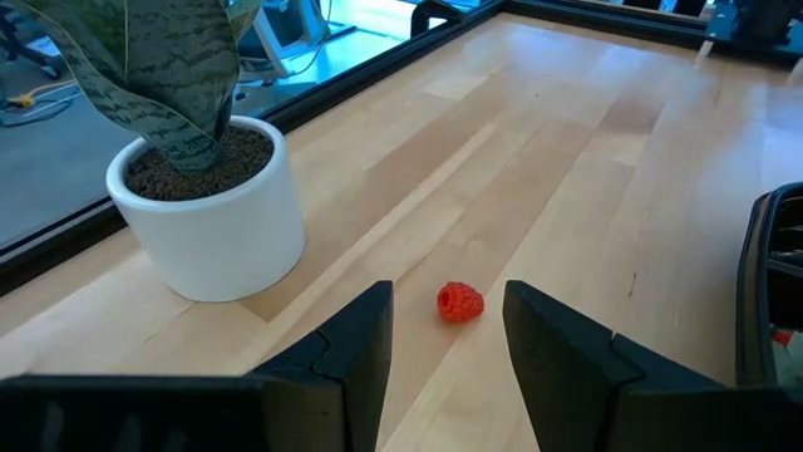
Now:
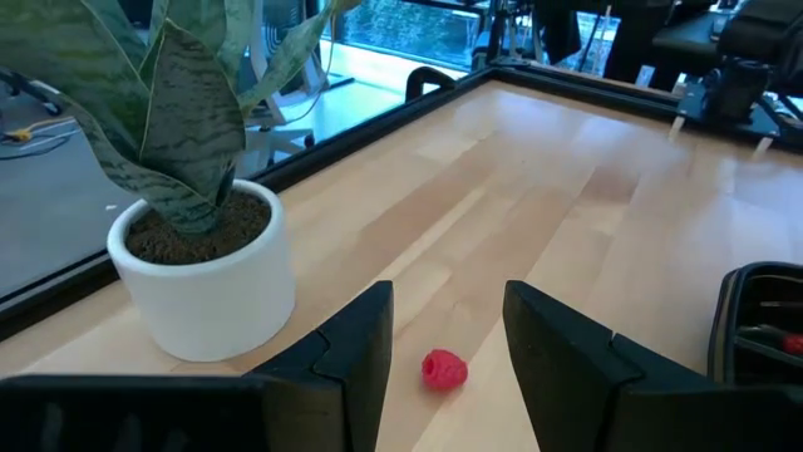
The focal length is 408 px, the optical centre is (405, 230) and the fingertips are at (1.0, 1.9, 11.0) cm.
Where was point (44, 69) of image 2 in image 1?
out of view
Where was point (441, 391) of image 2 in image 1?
[457, 323]
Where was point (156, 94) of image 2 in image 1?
[132, 2]
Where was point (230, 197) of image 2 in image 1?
[229, 133]
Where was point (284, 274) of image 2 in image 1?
[290, 213]
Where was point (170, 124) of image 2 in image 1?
[152, 40]
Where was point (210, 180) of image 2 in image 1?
[205, 109]
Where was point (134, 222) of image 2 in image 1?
[133, 162]
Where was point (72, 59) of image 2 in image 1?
out of view
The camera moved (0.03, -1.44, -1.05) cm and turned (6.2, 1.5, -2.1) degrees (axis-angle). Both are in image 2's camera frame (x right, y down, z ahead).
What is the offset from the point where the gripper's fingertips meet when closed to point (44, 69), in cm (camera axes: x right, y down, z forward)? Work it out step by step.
Match in image 1: out of view, so can't triangulate
Depth: about 14.5 cm
Right of the camera: about -13.0 cm
Down from the camera: about -5.8 cm
From the fingertips = (right, down, depth) - fingertips = (-13.0, -5.8, 14.5) - (1.0, 1.9, 11.0) = (-14.0, -7.7, 3.5) cm
Is that point where the fingertips would close? no
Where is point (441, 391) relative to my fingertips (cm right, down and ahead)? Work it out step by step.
Match in image 1: (457, 323)
Lens distortion: small
Without the rotation = (457, 323) rotated by (-6.2, -1.5, 2.1) degrees = (443, 372)
Disparity in y = 372 - 391 = -19 px
Pixels from centre = 372 - 230 = 142 px
Depth = (focal length * move down - pixels from centre * move ahead) / disparity = (408 * (-1.44) - 142 * (-1.05)) / (-19) = (-587.52 - (-149.1)) / (-19) = -438.42 / (-19) = 23.1 cm
Right of the camera = (x - centre x) * depth / focal length = (441 - 405) * 23.1 / 408 = 2.0 cm
Down from the camera = (y - centre y) * depth / focal length = (391 - 230) * 23.1 / 408 = 9.1 cm
From the fingertips = (right, down, depth) - fingertips = (2.0, 9.1, 23.1) - (1.0, 1.9, 11.0) = (1.0, 7.2, 12.1) cm
Is that point where the fingertips would close? no
